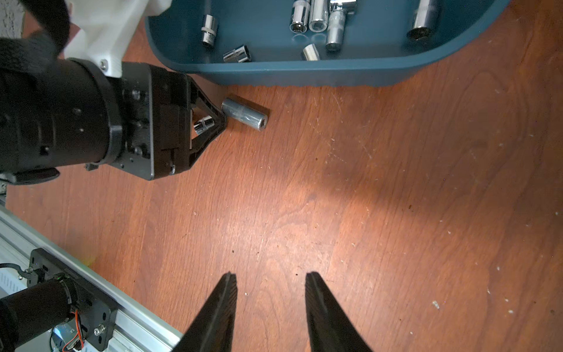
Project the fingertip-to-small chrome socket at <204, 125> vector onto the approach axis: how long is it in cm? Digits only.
15

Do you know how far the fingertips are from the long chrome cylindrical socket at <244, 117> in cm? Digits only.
15

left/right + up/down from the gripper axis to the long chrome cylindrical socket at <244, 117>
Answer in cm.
left by 3, up by 5

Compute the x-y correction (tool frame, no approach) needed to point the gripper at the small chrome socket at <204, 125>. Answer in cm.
left by 8, up by 4

